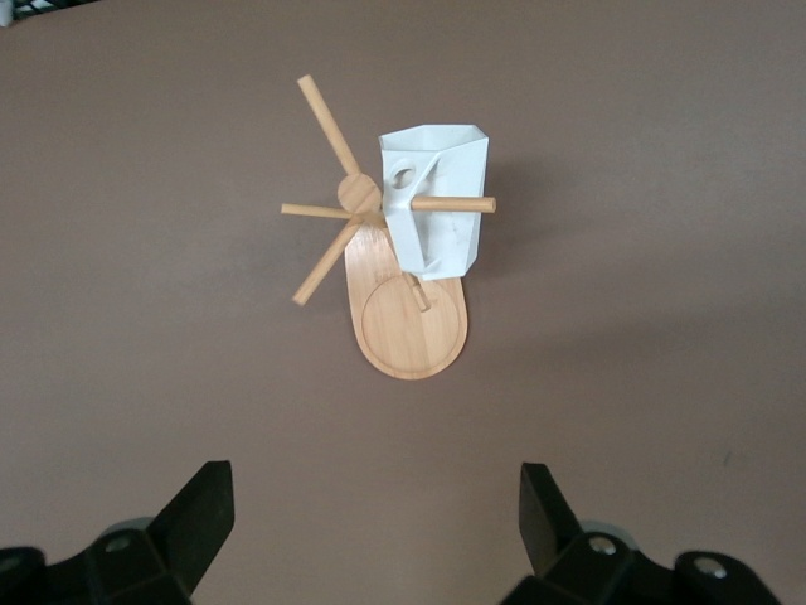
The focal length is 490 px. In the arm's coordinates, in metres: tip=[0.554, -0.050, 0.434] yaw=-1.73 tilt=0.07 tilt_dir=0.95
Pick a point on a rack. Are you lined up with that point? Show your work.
Rack: at (412, 332)
Going straight down, the gripper lands at: (420, 338)
Gap right in the image ≈ -0.009 m
Gap up in the image ≈ 0.008 m
Image right, in the arm's axes = (cos(yaw), sin(yaw)) = (cos(-1.73), sin(-1.73)) = (-0.159, -0.987)
Image up, in the arm's axes = (-sin(yaw), cos(yaw)) = (0.987, -0.159)
Move = gap right · image right + gap up · image up = -0.009 · (-0.159, -0.987) + 0.008 · (0.987, -0.159) = (0.009, 0.008) m
Target = tip + move = (0.554, -0.050) + (0.009, 0.008) = (0.563, -0.042) m
Distance to move = √(0.009² + 0.008²) = 0.012 m
Lined up (within 0.02 m)? 0.012 < 0.02, so yes
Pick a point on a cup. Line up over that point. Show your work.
Cup: at (451, 164)
Going straight down, the gripper lands at: (420, 338)
Gap right in the image ≈ 0.032 m
Gap up in the image ≈ 0.146 m
Image right, in the arm's axes = (cos(yaw), sin(yaw)) = (cos(-1.73), sin(-1.73)) = (-0.159, -0.987)
Image up, in the arm's axes = (-sin(yaw), cos(yaw)) = (0.987, -0.159)
Move = gap right · image right + gap up · image up = 0.032 · (-0.159, -0.987) + 0.146 · (0.987, -0.159) = (0.139, -0.055) m
Target = tip + move = (0.554, -0.050) + (0.139, -0.055) = (0.693, -0.105) m
Distance to move = √(0.139² + (-0.055)²) = 0.149 m
Lined up before moving (within 0.02 m)? 0.149 ≥ 0.02, so no
